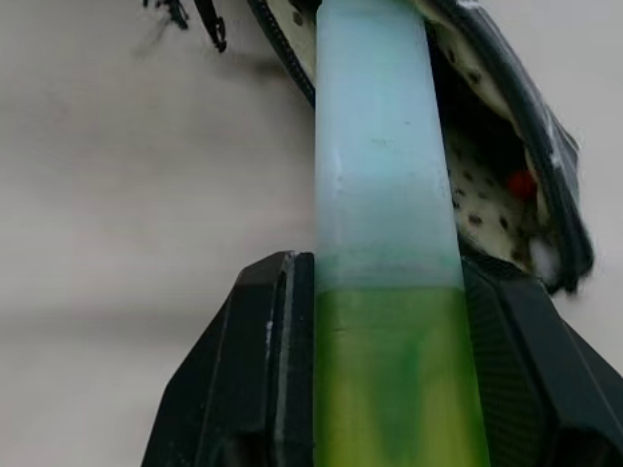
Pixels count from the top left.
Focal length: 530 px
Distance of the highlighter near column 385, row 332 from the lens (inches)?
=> 3.2 in
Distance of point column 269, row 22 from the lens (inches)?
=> 5.1 in
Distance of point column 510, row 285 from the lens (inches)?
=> 3.0 in
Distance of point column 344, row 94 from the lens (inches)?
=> 4.1 in
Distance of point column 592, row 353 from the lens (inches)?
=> 2.6 in
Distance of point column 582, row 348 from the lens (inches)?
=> 2.6 in
